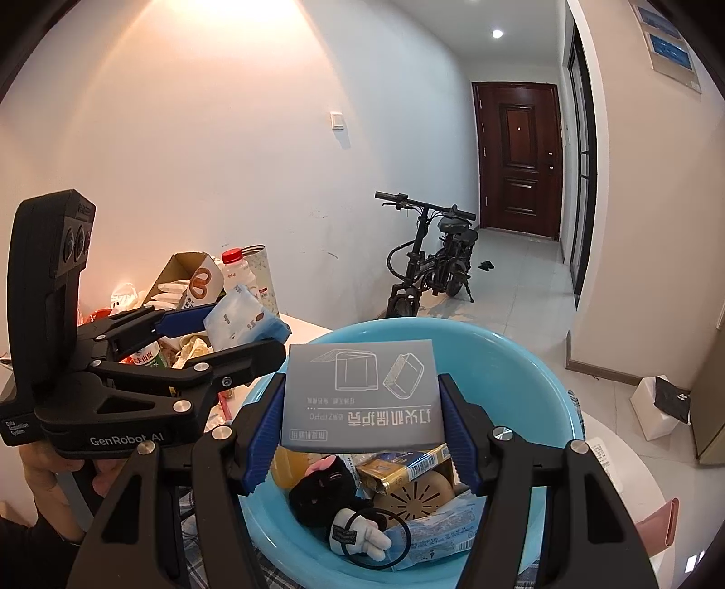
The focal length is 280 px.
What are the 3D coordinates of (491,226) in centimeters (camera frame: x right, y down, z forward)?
(181.7, -111.8, 350.2)

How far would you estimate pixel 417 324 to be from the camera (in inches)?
12.97

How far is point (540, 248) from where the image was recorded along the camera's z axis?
281.9 centimetres

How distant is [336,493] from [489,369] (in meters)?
0.20

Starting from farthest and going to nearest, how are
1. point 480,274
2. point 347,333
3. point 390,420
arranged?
point 480,274, point 347,333, point 390,420

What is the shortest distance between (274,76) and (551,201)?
3499 millimetres

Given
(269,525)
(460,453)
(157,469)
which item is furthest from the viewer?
(269,525)

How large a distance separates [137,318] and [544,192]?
3969mm

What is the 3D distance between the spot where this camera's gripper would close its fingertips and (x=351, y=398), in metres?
0.03

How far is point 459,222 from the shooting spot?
5.200 ft

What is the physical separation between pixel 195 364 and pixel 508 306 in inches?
83.96

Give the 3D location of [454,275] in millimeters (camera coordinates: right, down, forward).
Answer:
(622, -206, 1792)

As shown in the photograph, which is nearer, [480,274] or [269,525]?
[269,525]

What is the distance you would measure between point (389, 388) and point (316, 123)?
1.29 metres

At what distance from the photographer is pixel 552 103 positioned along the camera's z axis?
2142mm

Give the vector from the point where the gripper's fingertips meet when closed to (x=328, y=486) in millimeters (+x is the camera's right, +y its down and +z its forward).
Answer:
(-28, 108, 59)

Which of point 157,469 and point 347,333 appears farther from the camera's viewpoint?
point 347,333

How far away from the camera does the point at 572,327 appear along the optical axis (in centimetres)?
131.8

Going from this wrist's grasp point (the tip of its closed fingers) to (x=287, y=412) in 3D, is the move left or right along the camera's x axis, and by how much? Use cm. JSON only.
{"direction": "left", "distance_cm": 2.9}

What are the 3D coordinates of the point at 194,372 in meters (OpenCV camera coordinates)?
(-0.069, 0.028, 0.098)

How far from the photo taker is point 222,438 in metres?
0.07

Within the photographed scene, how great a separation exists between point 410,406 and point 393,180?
1.76 metres

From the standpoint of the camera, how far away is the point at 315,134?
1063mm

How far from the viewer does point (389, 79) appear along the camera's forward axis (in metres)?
1.35

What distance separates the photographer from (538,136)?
2504 mm

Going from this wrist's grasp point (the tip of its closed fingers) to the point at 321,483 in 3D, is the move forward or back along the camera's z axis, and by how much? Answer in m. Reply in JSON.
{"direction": "forward", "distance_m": 0.062}

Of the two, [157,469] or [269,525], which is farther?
[269,525]
